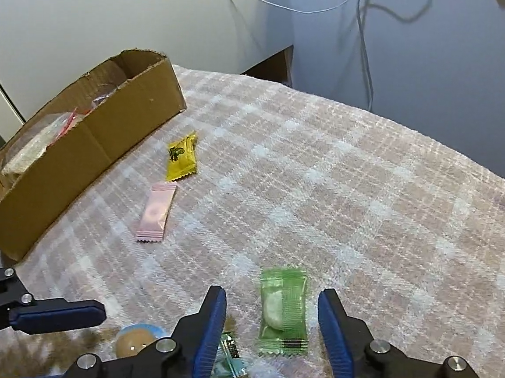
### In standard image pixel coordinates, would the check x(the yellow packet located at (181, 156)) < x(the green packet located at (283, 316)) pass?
yes

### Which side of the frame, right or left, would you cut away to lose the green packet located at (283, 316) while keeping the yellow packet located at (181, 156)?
right

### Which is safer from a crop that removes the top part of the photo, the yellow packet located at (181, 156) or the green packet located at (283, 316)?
the green packet

